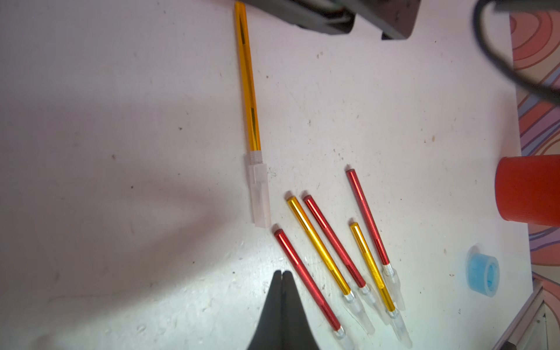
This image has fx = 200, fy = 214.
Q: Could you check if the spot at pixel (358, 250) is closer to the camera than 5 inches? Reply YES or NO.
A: NO
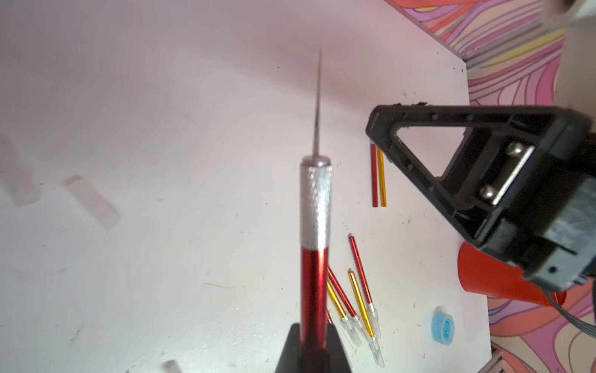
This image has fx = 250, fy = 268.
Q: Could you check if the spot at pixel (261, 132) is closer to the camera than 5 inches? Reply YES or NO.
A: NO
